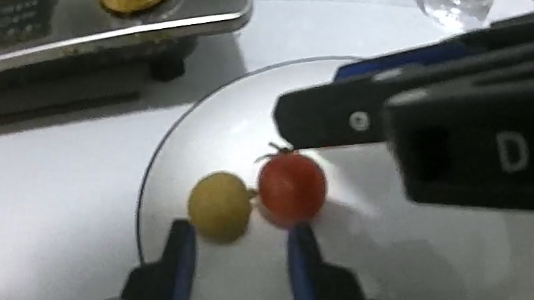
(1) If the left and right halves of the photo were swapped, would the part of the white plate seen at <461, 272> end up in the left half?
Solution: yes
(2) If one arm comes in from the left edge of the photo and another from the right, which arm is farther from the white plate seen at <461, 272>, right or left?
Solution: left
